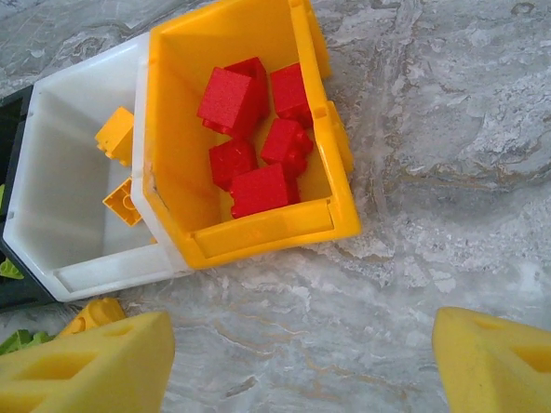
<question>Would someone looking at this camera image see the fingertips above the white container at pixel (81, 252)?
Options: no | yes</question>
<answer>no</answer>
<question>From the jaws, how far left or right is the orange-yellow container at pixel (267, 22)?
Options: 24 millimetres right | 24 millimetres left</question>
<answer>24 millimetres left</answer>
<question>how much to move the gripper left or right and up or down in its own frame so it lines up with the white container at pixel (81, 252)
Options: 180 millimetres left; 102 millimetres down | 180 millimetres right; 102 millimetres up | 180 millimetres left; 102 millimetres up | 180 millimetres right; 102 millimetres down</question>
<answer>180 millimetres left; 102 millimetres down</answer>
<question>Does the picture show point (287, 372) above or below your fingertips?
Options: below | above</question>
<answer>below</answer>
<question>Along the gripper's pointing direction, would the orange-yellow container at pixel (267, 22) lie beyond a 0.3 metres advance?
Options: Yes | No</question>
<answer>No</answer>
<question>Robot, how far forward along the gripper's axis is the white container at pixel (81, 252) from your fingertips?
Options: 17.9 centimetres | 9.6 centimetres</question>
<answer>17.9 centimetres</answer>
